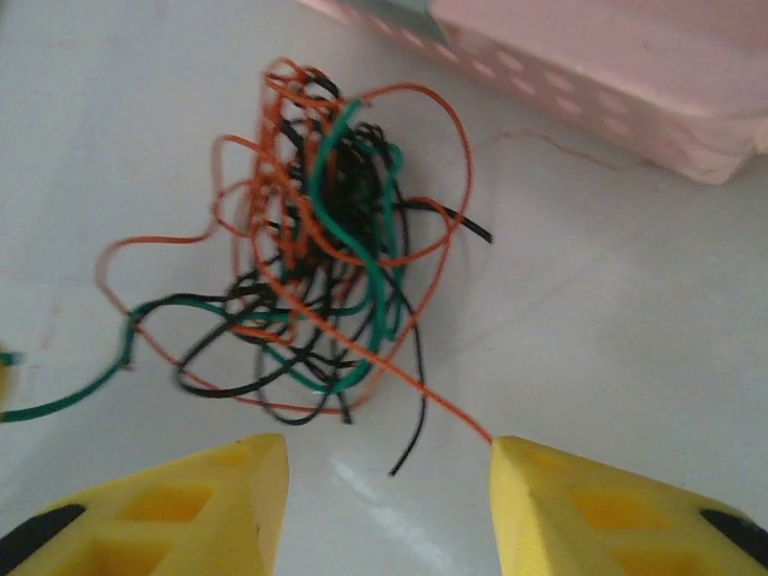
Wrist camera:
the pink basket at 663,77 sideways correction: right by 1.5 inches
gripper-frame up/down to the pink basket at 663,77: up by 2.7 inches
